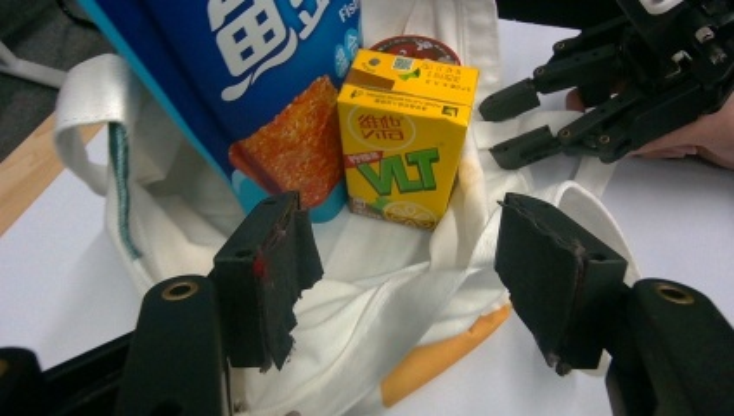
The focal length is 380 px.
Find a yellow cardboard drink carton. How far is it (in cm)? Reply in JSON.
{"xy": [405, 96], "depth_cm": 17.7}
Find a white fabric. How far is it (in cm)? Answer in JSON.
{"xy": [409, 286], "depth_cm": 15.3}
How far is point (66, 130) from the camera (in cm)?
13.0
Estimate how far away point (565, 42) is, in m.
0.258
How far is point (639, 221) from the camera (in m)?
0.258
